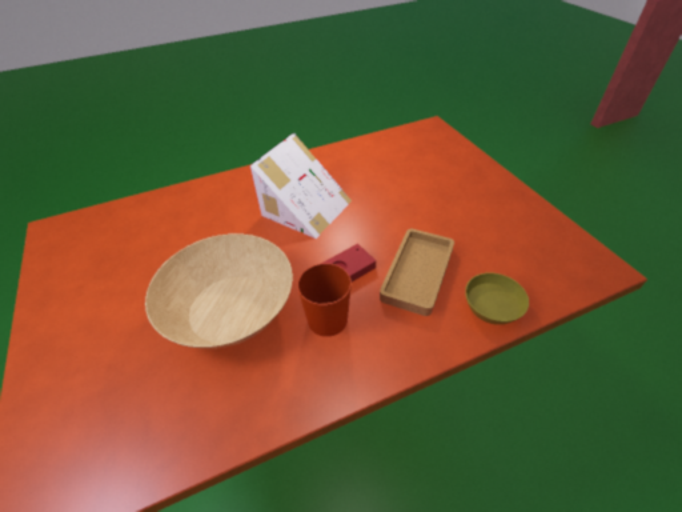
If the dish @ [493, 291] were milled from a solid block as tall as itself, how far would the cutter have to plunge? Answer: approx. 2.0 cm
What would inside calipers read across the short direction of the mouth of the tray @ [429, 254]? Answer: approx. 8.4 cm
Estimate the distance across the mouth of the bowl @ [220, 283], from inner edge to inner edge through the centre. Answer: approx. 24.0 cm
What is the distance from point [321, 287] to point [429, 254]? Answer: approx. 24.1 cm
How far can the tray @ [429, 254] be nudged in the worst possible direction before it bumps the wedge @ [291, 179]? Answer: approx. 16.5 cm
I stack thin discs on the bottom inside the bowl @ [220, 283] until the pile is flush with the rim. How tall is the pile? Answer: approx. 7.0 cm
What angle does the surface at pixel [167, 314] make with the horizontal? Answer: approx. 54°
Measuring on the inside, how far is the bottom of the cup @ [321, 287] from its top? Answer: approx. 9.7 cm
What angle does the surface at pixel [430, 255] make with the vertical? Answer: approx. 90°
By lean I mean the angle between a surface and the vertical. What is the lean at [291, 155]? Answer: approx. 48°
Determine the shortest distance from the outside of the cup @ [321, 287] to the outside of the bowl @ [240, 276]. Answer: approx. 1.8 cm
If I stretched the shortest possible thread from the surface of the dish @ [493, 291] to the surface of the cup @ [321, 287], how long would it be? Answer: approx. 20.7 cm
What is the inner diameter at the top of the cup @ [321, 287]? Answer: approx. 8.3 cm
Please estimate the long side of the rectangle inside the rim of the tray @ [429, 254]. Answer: approx. 17.1 cm
